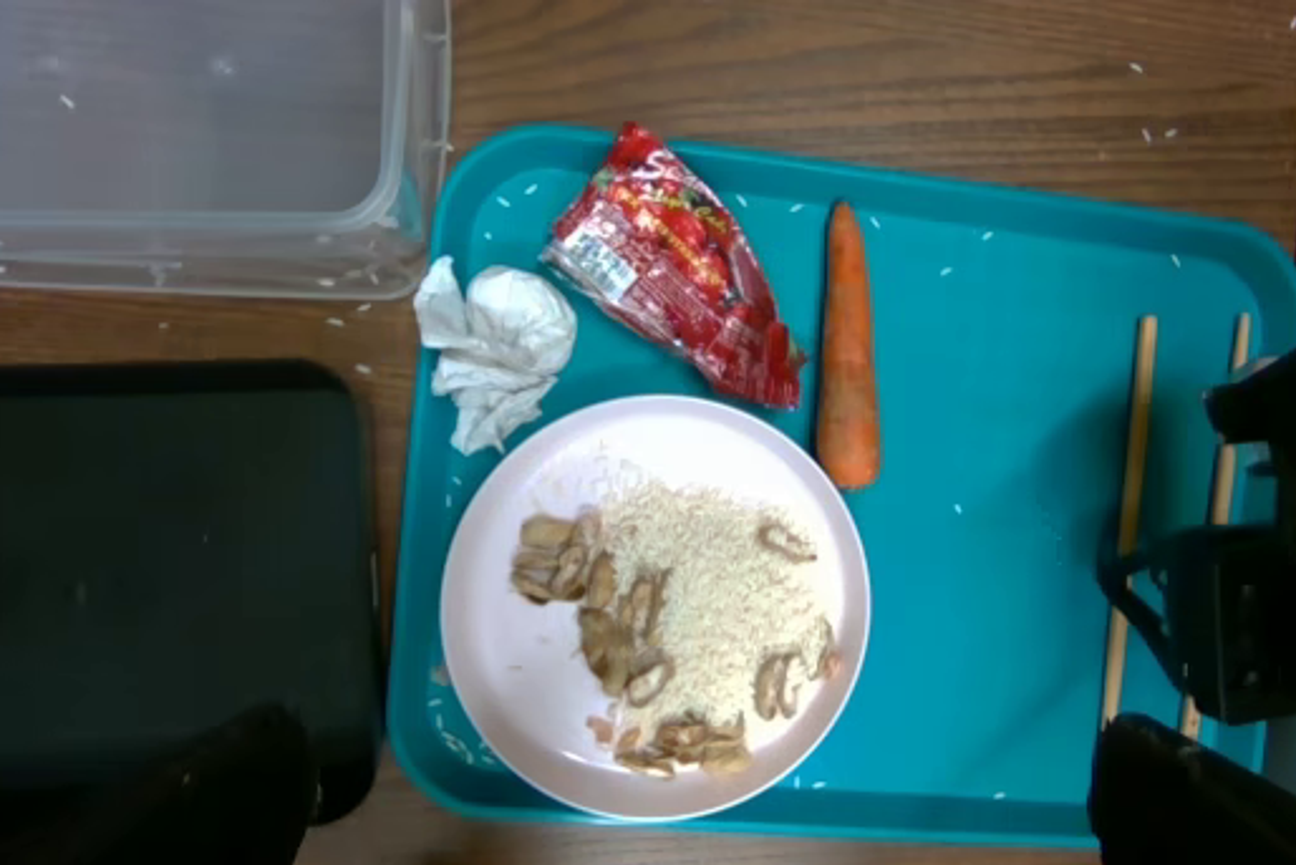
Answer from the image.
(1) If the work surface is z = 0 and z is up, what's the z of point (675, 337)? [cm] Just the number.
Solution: 2.3
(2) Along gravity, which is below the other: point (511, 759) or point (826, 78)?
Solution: point (826, 78)
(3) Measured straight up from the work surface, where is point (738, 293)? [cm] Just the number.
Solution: 2.5
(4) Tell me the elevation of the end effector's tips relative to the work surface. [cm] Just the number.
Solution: 28.3
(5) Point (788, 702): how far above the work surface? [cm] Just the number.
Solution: 1.5
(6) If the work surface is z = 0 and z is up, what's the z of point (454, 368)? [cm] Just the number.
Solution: 3.5
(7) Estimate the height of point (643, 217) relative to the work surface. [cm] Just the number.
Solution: 2.5
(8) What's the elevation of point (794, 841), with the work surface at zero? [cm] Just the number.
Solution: 0.0
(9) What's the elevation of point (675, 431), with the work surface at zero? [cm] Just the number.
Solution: 1.5
